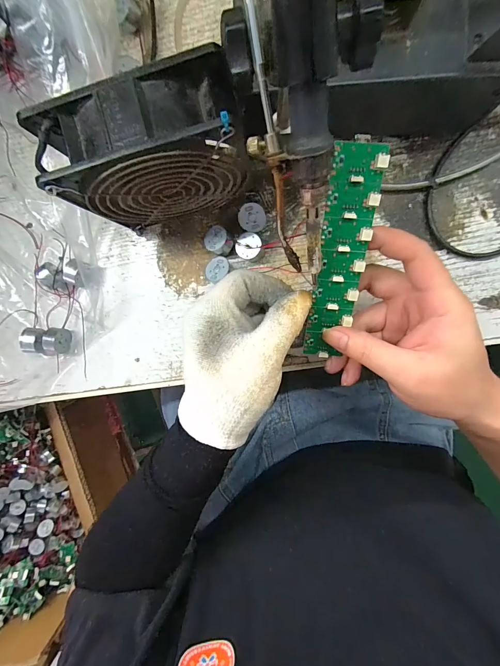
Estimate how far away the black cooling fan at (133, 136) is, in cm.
22.2
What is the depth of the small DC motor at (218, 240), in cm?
27.5
